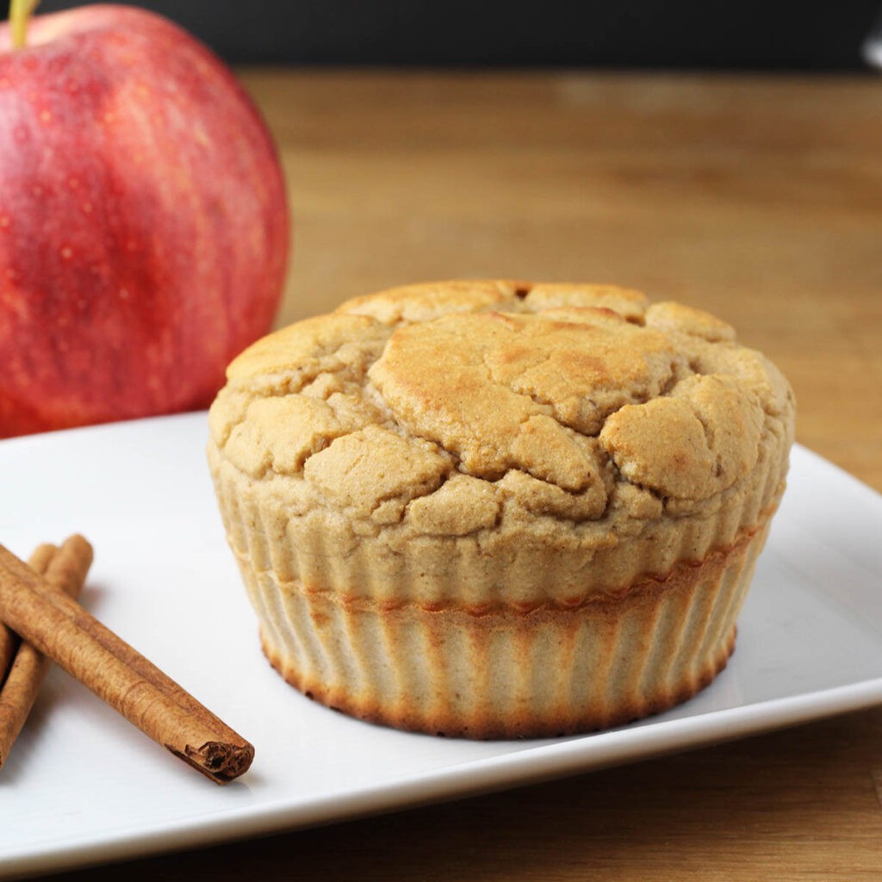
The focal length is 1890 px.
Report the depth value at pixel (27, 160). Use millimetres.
322
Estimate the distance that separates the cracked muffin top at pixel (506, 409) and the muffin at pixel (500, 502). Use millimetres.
13
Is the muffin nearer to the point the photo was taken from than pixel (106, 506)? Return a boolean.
True
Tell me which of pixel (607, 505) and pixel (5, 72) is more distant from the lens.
pixel (5, 72)
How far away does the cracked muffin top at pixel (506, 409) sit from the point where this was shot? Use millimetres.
237
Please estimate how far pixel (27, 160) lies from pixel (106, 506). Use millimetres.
63
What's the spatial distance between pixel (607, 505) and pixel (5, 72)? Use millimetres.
150
